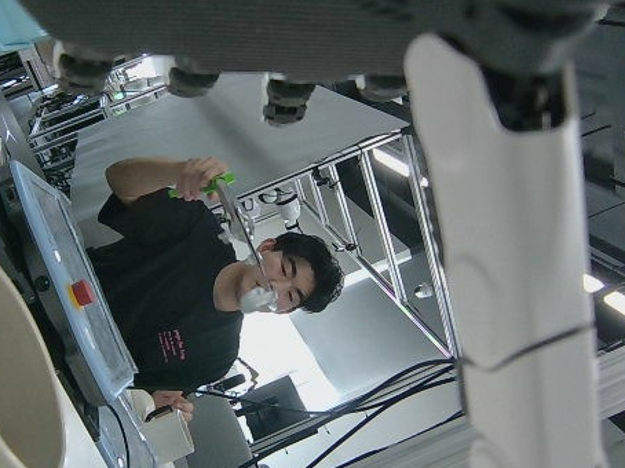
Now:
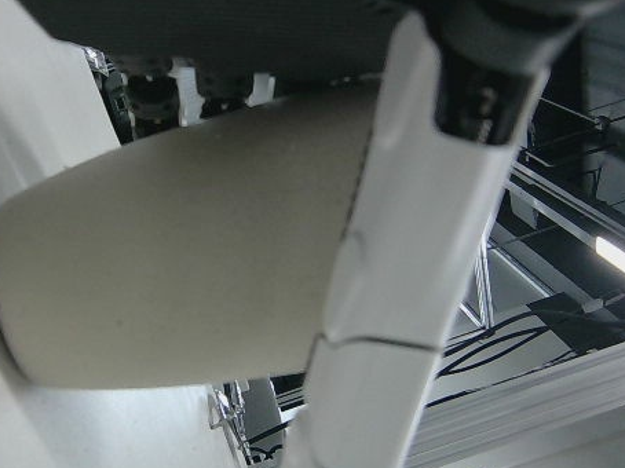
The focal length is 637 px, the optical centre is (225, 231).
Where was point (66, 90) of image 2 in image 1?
out of view
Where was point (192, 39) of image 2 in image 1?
on the gripper
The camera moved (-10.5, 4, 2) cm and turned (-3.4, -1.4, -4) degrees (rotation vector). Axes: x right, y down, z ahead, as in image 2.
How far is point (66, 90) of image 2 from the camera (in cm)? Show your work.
Match in image 1: out of view, so can't triangulate
Estimated depth ~ 37.1 cm
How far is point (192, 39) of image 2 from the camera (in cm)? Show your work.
Match in image 1: it moves with the camera, so can't triangulate
Estimated depth ~ 11.2 cm
